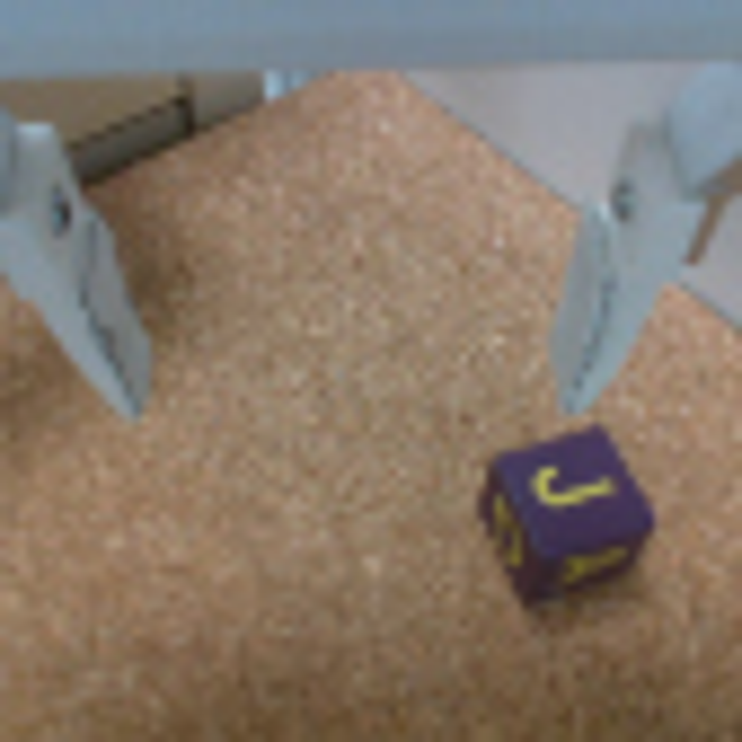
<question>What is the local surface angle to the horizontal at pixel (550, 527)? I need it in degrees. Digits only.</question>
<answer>1</answer>
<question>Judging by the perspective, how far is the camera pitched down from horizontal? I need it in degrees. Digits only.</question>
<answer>54</answer>
